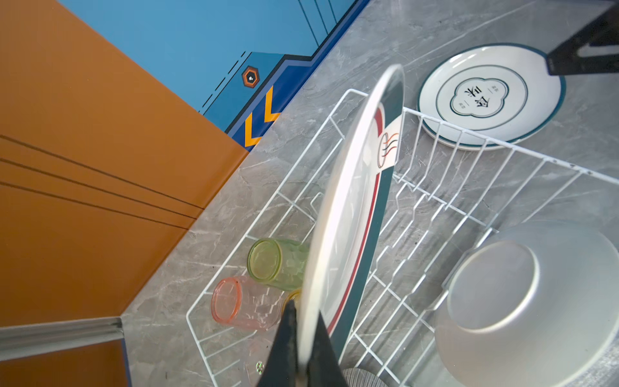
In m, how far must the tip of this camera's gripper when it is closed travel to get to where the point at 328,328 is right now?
0.06

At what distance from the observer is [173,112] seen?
0.45 metres

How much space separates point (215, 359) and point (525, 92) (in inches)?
27.20

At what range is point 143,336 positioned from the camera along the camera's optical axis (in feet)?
1.79

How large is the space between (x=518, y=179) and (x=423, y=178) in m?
0.12

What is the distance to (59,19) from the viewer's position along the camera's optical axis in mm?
304

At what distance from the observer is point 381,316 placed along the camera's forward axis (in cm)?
33.2

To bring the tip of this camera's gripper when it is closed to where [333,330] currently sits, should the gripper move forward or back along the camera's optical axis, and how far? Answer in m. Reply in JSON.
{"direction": "forward", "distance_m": 0.052}

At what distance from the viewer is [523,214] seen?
0.971 feet

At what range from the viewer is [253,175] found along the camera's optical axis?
554 mm

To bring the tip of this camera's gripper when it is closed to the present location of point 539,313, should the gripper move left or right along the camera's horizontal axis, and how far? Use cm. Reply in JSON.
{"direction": "right", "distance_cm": 18.3}

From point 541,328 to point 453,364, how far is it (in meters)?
0.09

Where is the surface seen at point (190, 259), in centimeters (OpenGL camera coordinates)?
(-28.7, -16.7, -55.8)

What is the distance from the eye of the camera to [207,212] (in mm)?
588

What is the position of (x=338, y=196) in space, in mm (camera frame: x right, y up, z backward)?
(13, -2, -75)

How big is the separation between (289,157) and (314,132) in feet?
0.26

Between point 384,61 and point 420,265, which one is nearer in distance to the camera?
point 420,265

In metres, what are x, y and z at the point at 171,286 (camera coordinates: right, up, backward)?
(-0.333, -0.233, -0.556)

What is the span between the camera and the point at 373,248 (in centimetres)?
18.7

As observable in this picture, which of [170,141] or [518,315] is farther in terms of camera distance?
[170,141]

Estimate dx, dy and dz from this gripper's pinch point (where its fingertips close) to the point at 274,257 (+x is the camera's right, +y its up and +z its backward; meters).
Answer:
(-0.040, -0.042, -0.225)

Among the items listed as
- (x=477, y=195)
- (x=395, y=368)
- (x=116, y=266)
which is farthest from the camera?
(x=116, y=266)

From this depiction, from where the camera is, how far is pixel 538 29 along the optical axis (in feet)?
1.19

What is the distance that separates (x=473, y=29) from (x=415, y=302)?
478mm

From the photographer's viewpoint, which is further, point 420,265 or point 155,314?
point 155,314

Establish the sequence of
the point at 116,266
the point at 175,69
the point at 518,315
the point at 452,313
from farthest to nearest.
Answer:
the point at 116,266, the point at 175,69, the point at 452,313, the point at 518,315

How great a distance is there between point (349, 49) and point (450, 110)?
30.4 cm
